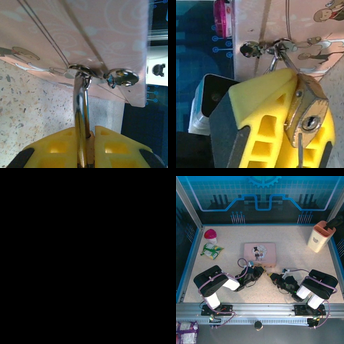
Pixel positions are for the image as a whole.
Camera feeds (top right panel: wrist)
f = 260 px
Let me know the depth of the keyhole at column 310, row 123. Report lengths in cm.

Around 12.4cm.

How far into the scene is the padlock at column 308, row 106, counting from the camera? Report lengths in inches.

The camera is 4.7in from the padlock at column 308, row 106.

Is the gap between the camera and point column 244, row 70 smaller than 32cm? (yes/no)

yes

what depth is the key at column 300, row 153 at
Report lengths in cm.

Estimated at 13.2cm.

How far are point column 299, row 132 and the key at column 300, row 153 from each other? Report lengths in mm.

Roughly 14mm.

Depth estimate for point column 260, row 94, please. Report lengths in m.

Depth: 0.134m.

